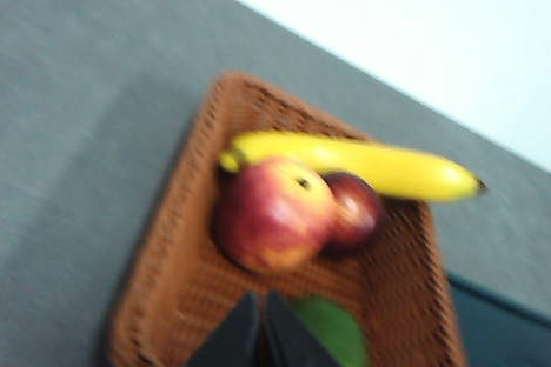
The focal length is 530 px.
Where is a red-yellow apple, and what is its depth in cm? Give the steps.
Location: (274, 211)
Opposite edges: (242, 265), (307, 167)
Size in the image = sqrt((307 - 242)^2 + (265 - 167)^2) = 118 px
Physical size: about 7.5 cm
Distance from the camera = focal length * physical size / size in the image = 530 * 7.5 / 118 = 33.7 cm
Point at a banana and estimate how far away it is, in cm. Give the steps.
Location: (398, 172)
Opposite edges: (230, 146), (484, 184)
Size in the image = sqrt((484 - 230)^2 + (184 - 146)^2) = 257 px
Physical size: about 19.5 cm
Distance from the camera = focal length * physical size / size in the image = 530 * 19.5 / 257 = 40.2 cm
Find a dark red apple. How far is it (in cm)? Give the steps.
Location: (362, 213)
Opposite edges: (354, 176), (356, 249)
Size in the image = sqrt((356 - 354)^2 + (249 - 176)^2) = 73 px
Physical size: about 5.1 cm
Distance from the camera = focal length * physical size / size in the image = 530 * 5.1 / 73 = 37.0 cm
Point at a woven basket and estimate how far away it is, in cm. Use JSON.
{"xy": [184, 287], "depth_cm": 31.4}
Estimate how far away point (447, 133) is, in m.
0.752
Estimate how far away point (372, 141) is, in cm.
44.2
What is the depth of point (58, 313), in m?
0.273
